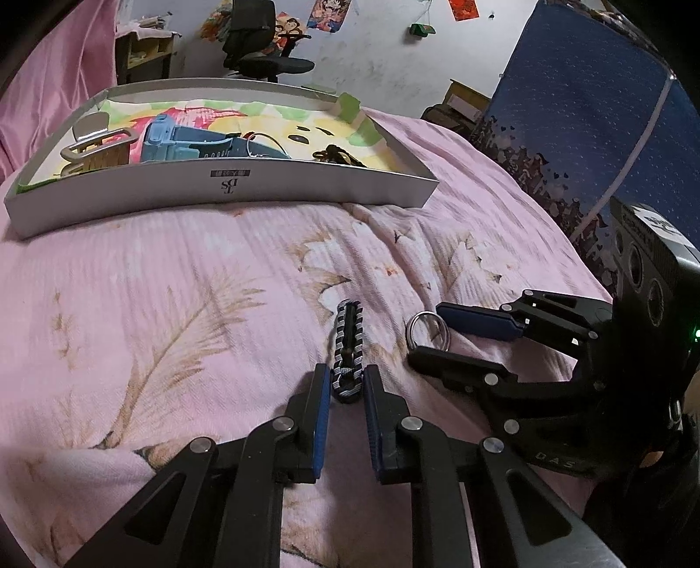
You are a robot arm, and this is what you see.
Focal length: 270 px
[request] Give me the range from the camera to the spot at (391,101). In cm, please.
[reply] 184.2cm.
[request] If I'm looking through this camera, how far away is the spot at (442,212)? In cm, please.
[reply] 25.0cm.
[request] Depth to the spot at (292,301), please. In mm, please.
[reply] 121mm.
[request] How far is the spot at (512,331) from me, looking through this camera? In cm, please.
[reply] 14.1cm.
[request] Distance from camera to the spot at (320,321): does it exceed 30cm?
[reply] Nope.
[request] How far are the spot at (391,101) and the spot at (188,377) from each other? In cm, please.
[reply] 256.8cm.
